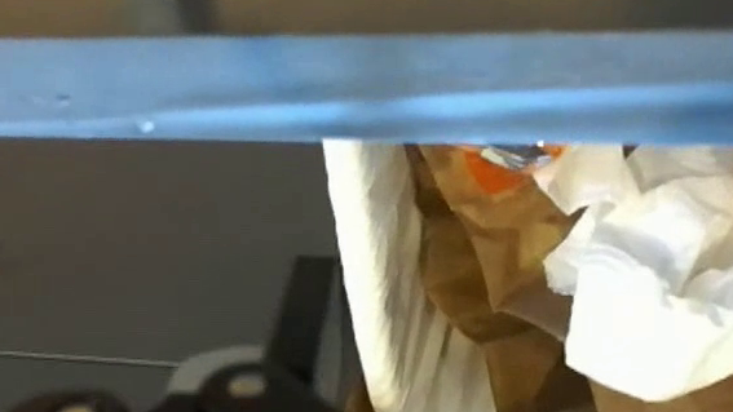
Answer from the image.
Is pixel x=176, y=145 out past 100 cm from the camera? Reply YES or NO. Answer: NO
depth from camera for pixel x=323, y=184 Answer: 54.0 cm
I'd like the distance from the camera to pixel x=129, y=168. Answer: 58.4 cm
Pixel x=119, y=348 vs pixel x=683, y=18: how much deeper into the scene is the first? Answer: 32.0 cm
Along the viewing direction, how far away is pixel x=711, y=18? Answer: 12.8 cm
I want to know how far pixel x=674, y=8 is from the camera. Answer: 13.2 cm
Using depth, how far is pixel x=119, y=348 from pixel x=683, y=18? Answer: 36.9 cm
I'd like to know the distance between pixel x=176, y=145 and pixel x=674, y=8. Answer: 49.6 cm
